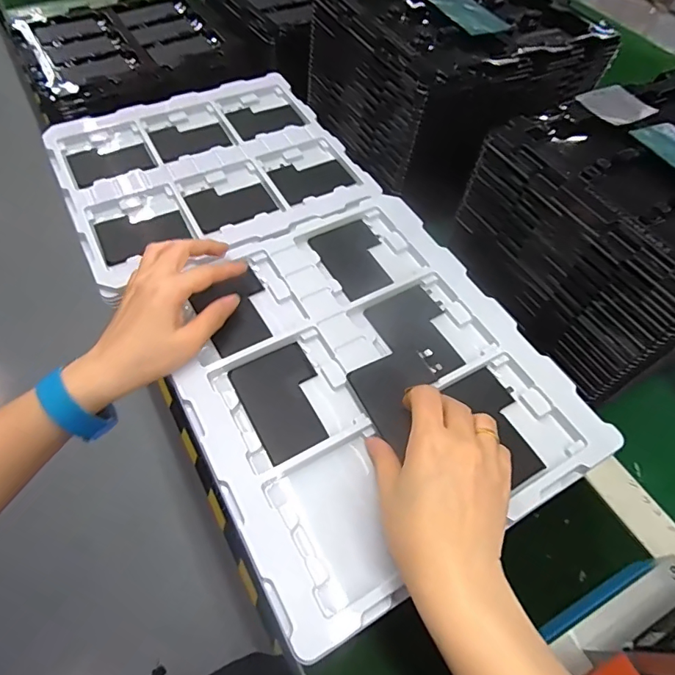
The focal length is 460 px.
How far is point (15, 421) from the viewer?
0.33m

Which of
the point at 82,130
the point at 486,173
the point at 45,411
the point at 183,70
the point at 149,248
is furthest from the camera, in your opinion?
the point at 183,70

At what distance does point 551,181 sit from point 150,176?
417 millimetres

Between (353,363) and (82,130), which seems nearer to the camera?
(353,363)

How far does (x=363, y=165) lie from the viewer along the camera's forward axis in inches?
21.68

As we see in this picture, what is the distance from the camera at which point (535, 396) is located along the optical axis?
0.37m

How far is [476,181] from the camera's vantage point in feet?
1.41

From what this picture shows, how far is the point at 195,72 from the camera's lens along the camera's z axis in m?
0.61

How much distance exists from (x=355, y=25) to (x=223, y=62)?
23.3 cm

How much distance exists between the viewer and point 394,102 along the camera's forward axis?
18.57 inches

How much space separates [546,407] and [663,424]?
0.614 feet

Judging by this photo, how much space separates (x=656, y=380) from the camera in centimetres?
48.4

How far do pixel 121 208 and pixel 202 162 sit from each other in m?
0.11

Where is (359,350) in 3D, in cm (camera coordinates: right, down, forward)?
(1.8, 1.1, 38.1)

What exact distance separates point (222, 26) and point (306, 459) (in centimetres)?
64.6

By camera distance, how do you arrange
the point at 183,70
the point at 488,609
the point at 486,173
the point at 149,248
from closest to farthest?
the point at 488,609
the point at 149,248
the point at 486,173
the point at 183,70

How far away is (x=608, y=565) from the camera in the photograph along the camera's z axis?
0.38m

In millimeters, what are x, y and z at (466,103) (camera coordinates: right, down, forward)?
(130, -239, 472)

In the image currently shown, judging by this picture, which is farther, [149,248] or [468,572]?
[149,248]

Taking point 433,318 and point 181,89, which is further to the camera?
point 181,89

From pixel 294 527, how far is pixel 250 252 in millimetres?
251

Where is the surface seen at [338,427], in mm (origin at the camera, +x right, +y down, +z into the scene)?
(1, 69, 350)

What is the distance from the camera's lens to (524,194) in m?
0.39
